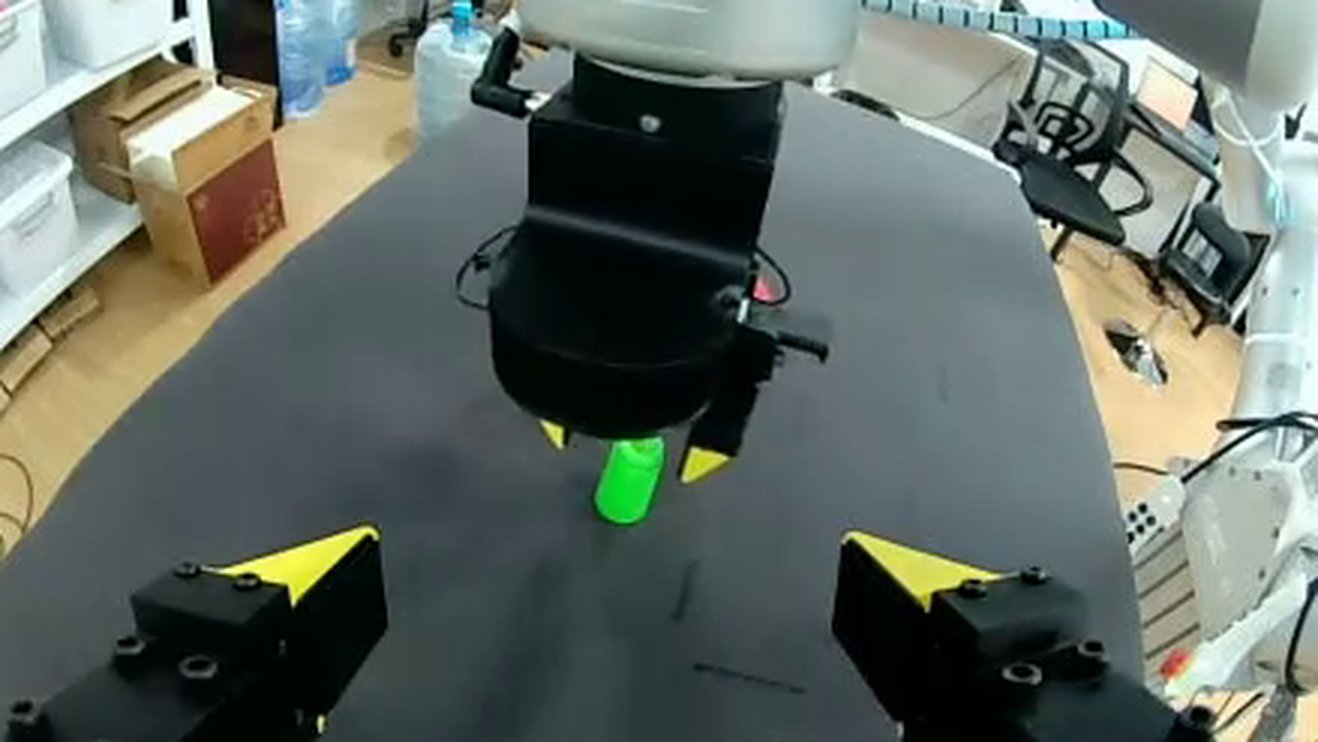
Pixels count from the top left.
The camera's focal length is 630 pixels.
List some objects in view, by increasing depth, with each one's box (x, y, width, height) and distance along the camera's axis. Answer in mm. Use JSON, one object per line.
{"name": "cardboard box", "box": [138, 78, 147, 207], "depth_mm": 1324}
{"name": "large plastic water bottle", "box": [414, 0, 75, 141], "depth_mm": 1881}
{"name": "black office chair", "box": [994, 42, 159, 216], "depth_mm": 2000}

